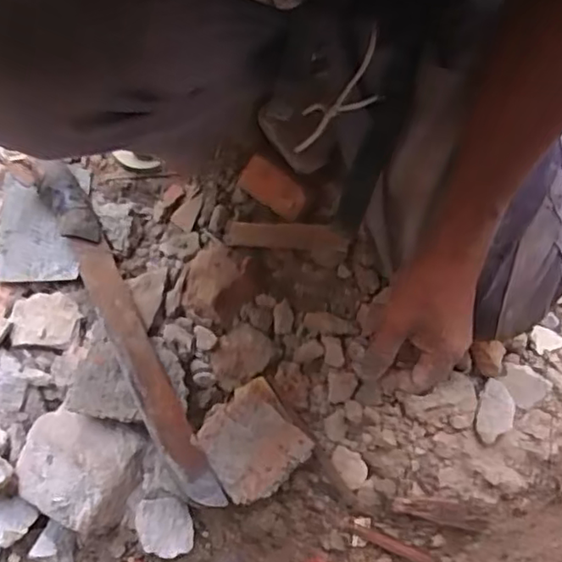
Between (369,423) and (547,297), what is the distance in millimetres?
206

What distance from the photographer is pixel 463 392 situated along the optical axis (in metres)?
0.637

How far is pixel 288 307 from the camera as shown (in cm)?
64.7

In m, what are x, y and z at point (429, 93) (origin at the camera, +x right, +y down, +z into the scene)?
(0.110, -0.139, 0.470)

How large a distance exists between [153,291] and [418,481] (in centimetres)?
32.4

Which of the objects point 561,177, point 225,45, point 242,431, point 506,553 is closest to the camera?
point 225,45

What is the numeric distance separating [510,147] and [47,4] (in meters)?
0.313

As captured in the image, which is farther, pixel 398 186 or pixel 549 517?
pixel 549 517

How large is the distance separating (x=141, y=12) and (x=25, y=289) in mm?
388

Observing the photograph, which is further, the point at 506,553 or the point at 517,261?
the point at 506,553

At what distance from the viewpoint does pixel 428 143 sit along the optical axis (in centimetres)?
48.4

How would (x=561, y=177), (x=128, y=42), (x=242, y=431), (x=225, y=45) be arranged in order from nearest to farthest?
(x=128, y=42)
(x=225, y=45)
(x=561, y=177)
(x=242, y=431)

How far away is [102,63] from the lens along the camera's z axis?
32.7cm

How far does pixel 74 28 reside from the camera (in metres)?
0.311

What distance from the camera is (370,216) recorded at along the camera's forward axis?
54.5 centimetres

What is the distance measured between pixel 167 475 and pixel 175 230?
0.249m

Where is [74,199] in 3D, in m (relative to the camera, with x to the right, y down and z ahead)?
(-0.207, -0.082, 0.632)

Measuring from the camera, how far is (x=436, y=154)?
0.485 m

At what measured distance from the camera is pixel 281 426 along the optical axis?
581 millimetres

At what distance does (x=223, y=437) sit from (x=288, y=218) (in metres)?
0.223

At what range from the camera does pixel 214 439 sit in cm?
58.5

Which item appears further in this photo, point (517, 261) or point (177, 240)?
point (177, 240)

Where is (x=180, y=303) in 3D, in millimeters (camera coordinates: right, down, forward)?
(-102, 22, 645)
